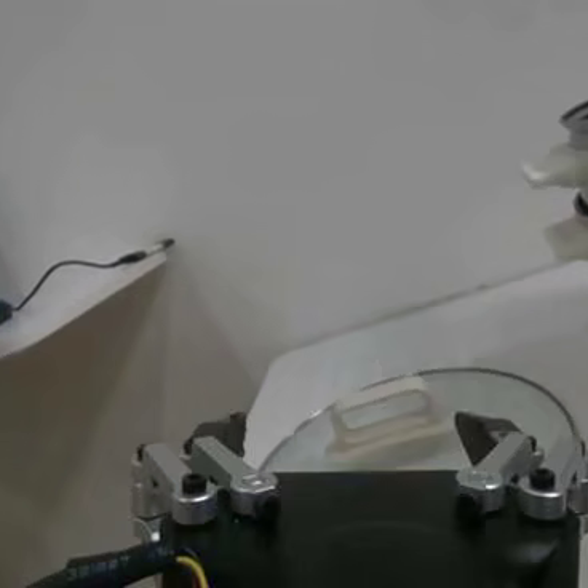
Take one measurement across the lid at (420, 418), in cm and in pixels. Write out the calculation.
Real span ≈ 26.0 cm
Edge pixels: (306, 420), (570, 417)
Apparent span = √((570 − 306)² + (420 − 417)²) = 264 px
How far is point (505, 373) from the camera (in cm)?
51.2
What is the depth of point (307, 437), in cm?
53.8
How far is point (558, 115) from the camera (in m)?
0.67
